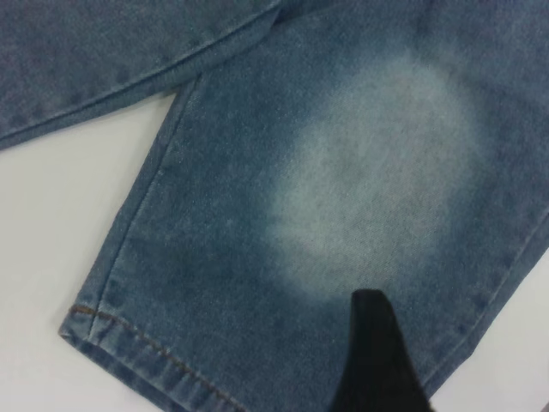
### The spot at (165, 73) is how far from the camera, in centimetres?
31.3 centimetres

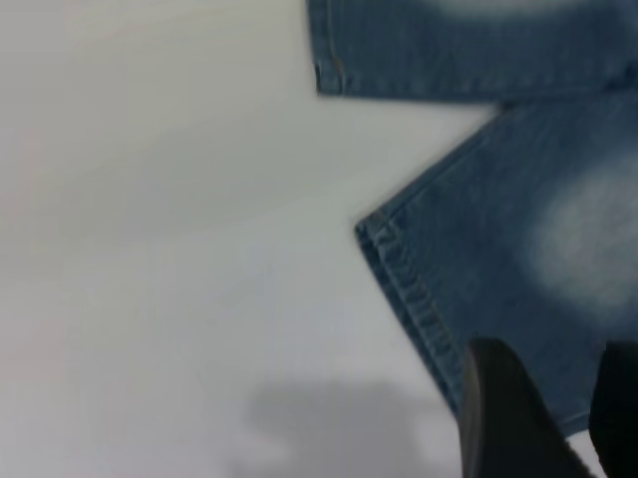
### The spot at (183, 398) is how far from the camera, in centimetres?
42.9 centimetres

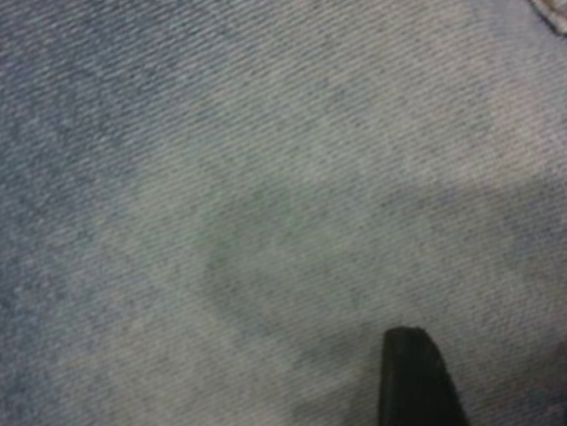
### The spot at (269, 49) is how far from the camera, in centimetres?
13.0 centimetres

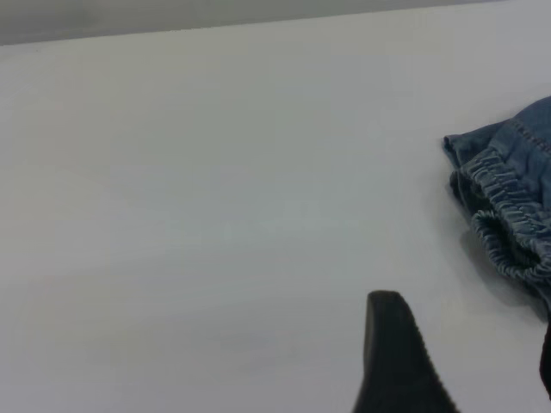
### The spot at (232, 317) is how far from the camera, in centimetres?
48.8 centimetres

